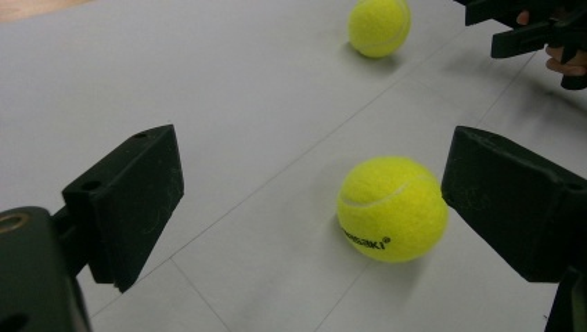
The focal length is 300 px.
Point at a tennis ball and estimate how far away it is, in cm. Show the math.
Location: (392, 210)
Edges: (373, 159), (409, 258)
Span in the image = sqrt((409 - 373)**2 + (258 - 159)**2) = 105 px
Actual span ~ 6.1 cm
Depth = focal length * actual span / span in the image = 300 * 6.1 / 105 = 17.4 cm
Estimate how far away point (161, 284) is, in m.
0.17
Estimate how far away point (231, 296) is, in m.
0.18
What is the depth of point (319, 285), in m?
0.19
